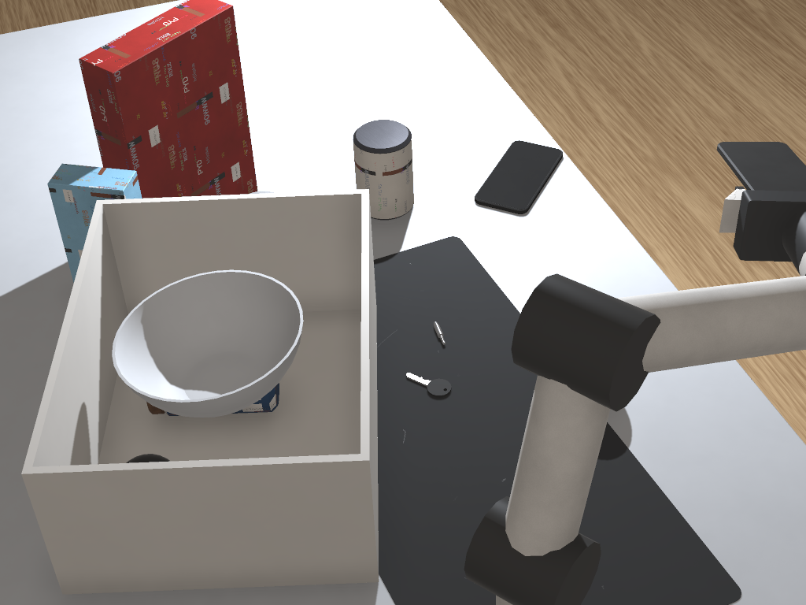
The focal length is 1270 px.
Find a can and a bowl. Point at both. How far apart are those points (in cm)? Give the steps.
Can: at (385, 167), depth ≈ 157.7 cm
Bowl: at (209, 343), depth ≈ 135.3 cm
Gap in the image plane ≈ 28.0 cm
Depth gap = 157.7 - 135.3 = 22.4 cm
Total distance = √(gap in the image plane² + depth gap²) = √(28.0² + 22.4²) = 35.9 cm
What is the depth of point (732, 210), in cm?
114.9
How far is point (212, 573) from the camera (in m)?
1.188
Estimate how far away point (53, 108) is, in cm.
187.2
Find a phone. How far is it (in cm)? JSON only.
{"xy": [519, 177], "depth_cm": 168.3}
